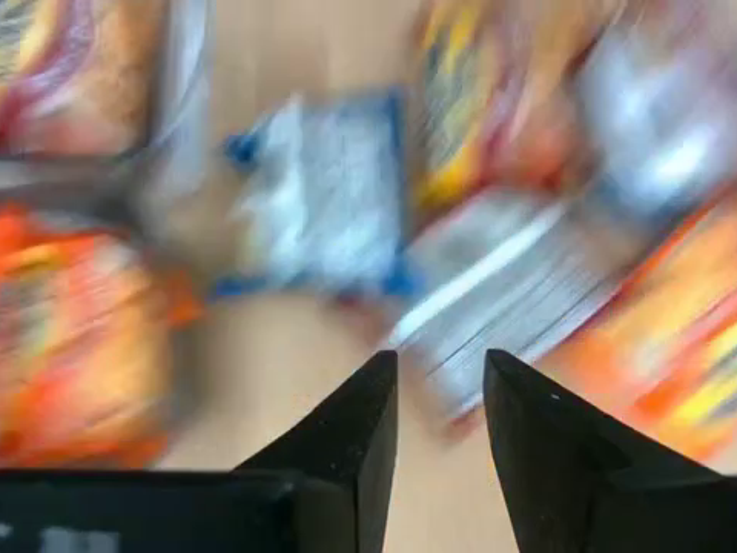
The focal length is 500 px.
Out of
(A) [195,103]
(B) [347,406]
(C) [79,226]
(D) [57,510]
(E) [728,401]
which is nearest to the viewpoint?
(D) [57,510]

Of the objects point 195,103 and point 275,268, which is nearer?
point 275,268

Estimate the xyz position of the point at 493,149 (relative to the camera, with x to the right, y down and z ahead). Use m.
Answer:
(0.074, -0.075, 0.291)

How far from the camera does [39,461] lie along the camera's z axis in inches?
9.48

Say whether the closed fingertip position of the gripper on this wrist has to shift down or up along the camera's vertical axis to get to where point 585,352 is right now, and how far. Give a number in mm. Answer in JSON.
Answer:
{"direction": "down", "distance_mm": 28}

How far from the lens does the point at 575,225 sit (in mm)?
297

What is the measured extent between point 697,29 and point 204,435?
35.4 centimetres

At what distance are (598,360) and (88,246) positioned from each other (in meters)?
0.292

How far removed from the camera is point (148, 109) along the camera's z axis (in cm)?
30.7

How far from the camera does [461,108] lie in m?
0.297

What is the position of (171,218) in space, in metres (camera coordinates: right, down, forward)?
(-0.124, -0.036, 0.318)

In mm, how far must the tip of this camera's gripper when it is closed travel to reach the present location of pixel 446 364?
163

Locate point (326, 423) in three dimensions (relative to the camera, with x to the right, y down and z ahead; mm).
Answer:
(-6, 21, 71)

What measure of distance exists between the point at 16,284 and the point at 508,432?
0.793ft

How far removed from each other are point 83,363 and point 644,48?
333mm

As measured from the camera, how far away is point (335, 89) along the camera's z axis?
339 mm

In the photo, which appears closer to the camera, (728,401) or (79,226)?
(79,226)

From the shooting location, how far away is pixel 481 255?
284 mm

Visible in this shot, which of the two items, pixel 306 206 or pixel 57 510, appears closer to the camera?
pixel 57 510

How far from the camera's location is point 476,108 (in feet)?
0.958

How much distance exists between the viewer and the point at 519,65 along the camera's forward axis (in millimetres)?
284

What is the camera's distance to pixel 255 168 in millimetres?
283

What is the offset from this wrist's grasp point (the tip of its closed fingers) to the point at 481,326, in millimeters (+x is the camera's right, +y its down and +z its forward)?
(47, 7, 162)

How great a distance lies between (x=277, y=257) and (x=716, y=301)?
26.1cm

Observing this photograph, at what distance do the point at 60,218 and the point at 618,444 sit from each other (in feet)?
0.880

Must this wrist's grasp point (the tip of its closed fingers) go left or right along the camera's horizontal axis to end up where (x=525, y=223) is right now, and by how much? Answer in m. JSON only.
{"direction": "right", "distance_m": 0.078}

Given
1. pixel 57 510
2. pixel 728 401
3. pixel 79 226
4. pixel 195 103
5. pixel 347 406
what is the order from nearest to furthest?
pixel 57 510 → pixel 347 406 → pixel 79 226 → pixel 728 401 → pixel 195 103
